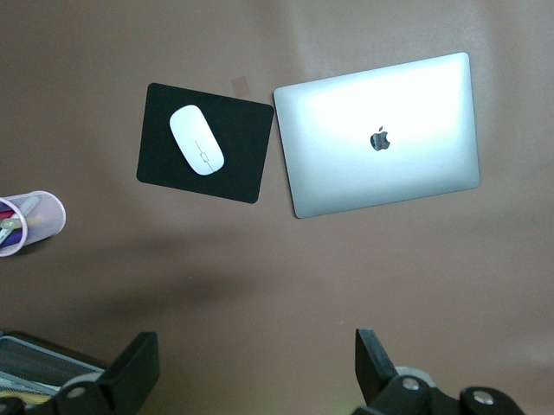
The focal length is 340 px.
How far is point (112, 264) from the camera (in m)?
0.59
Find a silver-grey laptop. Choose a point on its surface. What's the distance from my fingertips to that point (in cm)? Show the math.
Where the fingertips would meet: at (258, 337), depth ≈ 16.4 cm
Silver-grey laptop: at (382, 136), depth ≈ 52.7 cm
Ahead = object depth - fingertip depth = 52.7 - 16.4 = 36.3 cm
Right of the fingertips ≈ 17.2 cm
Down from the fingertips ≈ -18.1 cm
Distance = √(ahead² + right² + down²) = √(36.3² + 17.2² + (-18.1)²) = 44.1 cm
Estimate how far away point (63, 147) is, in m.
0.56
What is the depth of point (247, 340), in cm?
60.3
